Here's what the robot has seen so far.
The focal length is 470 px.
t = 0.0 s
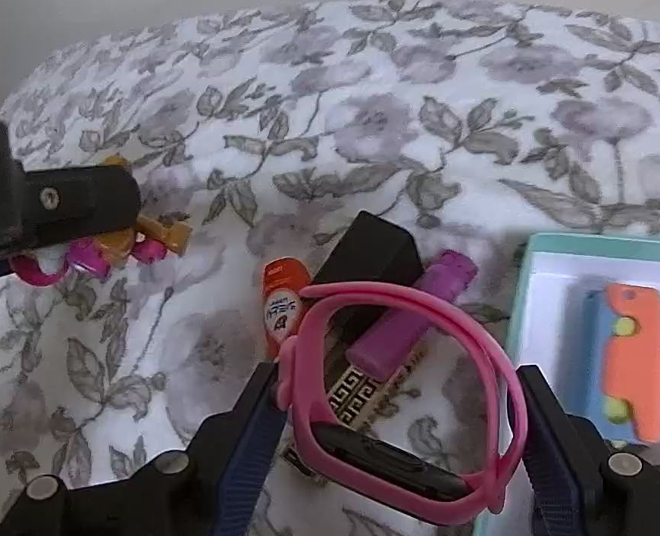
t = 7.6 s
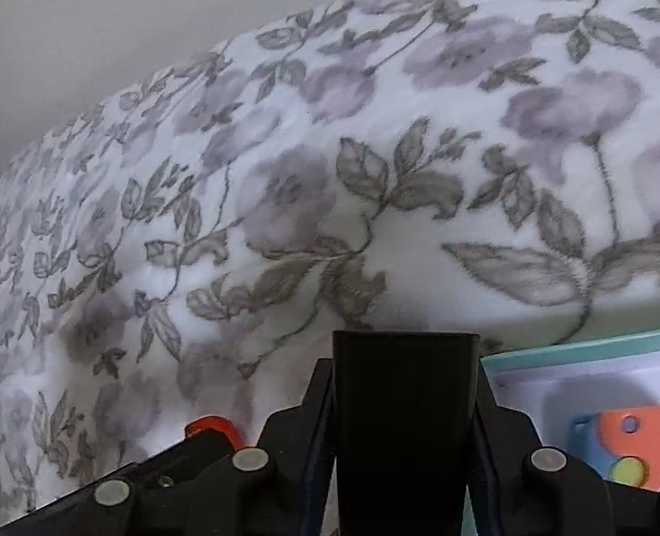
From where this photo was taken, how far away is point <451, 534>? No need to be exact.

I'd say 92 millimeters.

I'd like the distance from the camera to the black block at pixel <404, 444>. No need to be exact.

89 millimeters.

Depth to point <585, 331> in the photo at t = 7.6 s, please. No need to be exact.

It's about 144 millimeters away.

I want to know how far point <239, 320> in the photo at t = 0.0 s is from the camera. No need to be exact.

248 millimeters from the camera.

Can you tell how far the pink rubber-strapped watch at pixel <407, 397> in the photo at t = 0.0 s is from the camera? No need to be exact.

Roughly 201 millimeters.

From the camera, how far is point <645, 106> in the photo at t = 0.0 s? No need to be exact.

Estimated at 249 millimeters.

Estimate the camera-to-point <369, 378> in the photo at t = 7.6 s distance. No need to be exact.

I'd say 92 millimeters.

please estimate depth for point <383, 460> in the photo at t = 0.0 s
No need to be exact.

Maybe 100 millimeters.

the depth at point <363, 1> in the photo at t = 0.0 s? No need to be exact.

Estimated at 421 millimeters.

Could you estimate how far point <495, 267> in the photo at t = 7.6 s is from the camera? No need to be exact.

It's roughly 167 millimeters from the lens.

